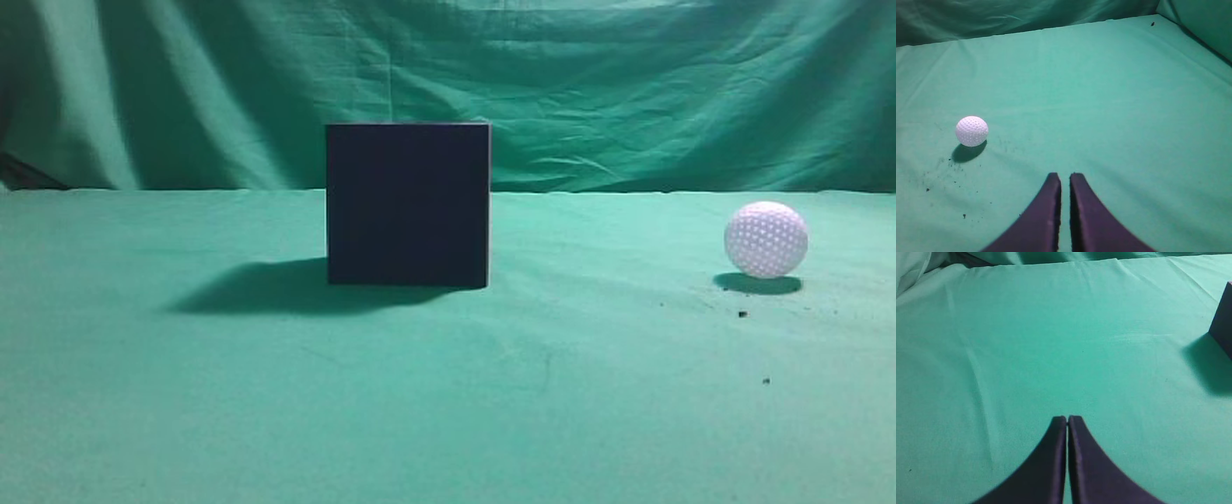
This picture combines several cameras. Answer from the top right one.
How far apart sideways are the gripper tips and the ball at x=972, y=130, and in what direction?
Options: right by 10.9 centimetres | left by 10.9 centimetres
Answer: left by 10.9 centimetres
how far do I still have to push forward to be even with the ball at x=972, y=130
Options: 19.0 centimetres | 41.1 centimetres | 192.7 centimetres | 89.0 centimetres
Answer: 19.0 centimetres
